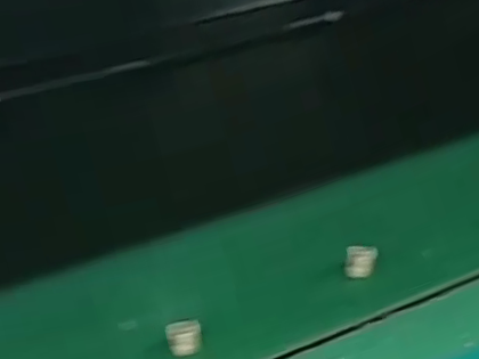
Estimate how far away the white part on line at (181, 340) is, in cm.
45.7
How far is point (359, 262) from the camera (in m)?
0.50
